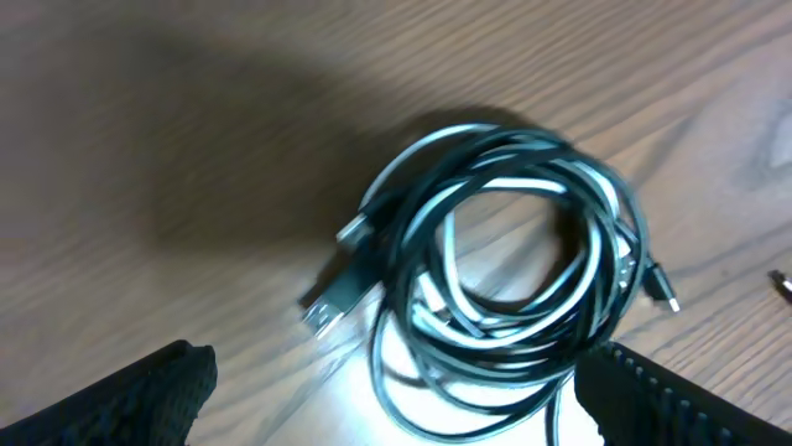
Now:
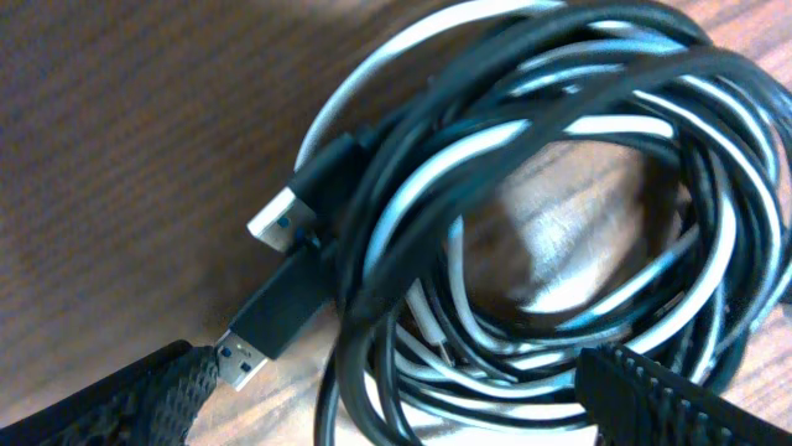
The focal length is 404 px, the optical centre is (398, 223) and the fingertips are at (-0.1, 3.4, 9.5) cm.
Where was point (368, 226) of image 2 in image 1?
[402, 229]
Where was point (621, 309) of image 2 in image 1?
[550, 299]
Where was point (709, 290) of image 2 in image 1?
[590, 278]
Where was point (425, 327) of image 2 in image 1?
[432, 296]
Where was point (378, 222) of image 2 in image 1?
[408, 227]
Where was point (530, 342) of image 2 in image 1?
[496, 316]
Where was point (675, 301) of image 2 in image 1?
[575, 288]
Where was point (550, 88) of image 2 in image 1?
[491, 165]
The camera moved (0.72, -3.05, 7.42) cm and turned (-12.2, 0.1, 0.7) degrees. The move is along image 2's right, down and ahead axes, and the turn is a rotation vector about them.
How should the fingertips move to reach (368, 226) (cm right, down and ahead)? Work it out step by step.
In image 1: (402, 229)
Lens distortion: small
With the camera's turn undone = (402, 229) rotated by (12.2, -0.1, -0.7) degrees = (401, 142)
Parallax in y = 142 - 226 = -84 px
Pixels from centre = 142 - 223 = -81 px
Depth = (focal length * move down - pixels from centre * move ahead) / parallax = (404 * (-3.05) - (-81) * 7.42) / (-84) = (-1232.2 - (-601.02)) / (-84) = -631.18 / (-84) = 7.5 cm
Right of the camera = (x - centre x) * depth / focal length = (368 - 398) * 7.5 / 404 = -0.6 cm
Down from the camera = (y - centre y) * depth / focal length = (226 - 223) * 7.5 / 404 = 0.1 cm
Offset = (right, down, depth) - fingertips = (-0.6, 0.1, 7.5) - (-0.1, 3.4, 9.5) = (-0.5, -3.3, -2.0) cm
If I closed now, would that point be between the fingertips? no
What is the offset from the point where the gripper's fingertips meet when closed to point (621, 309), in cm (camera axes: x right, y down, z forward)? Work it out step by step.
In image 1: (550, 299)
Lens distortion: small
With the camera's turn undone = (550, 299) rotated by (12.2, -0.1, -0.7) degrees = (547, 210)
Parallax in y = 210 - 309 = -99 px
Pixels from centre = 210 - 223 = -13 px
Depth = (focal length * move down - pixels from centre * move ahead) / parallax = (404 * (-3.05) - (-13) * 7.42) / (-99) = (-1232.2 - (-96.46)) / (-99) = -1135.74 / (-99) = 11.5 cm
Right of the camera = (x - centre x) * depth / focal length = (621 - 398) * 11.5 / 404 = 6.3 cm
Down from the camera = (y - centre y) * depth / focal length = (309 - 223) * 11.5 / 404 = 2.4 cm
Offset = (right, down, depth) - fingertips = (6.3, 2.4, 11.5) - (-0.1, 3.4, 9.5) = (6.4, -1.0, 2.0) cm
If I closed now, would that point be between the fingertips? no
